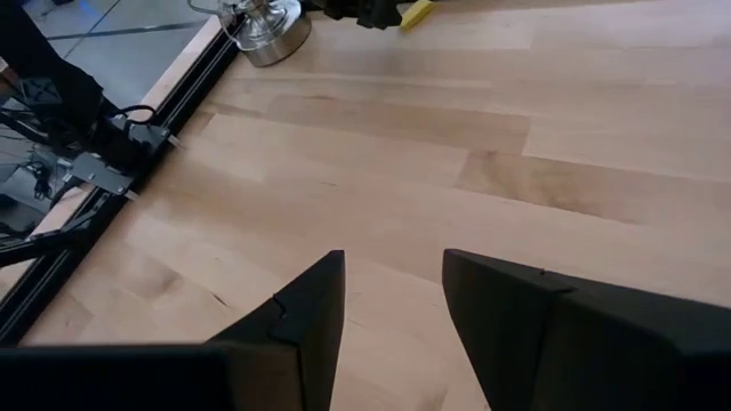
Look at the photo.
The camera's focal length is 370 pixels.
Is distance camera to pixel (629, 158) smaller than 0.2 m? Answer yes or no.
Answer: No
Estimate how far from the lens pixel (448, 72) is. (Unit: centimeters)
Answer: 43.3 cm
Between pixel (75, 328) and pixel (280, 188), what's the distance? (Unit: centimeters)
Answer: 31.4 cm
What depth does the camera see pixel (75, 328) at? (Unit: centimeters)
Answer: 46.1 cm
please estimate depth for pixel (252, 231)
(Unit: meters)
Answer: 0.427 m
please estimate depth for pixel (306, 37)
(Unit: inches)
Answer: 23.5 in
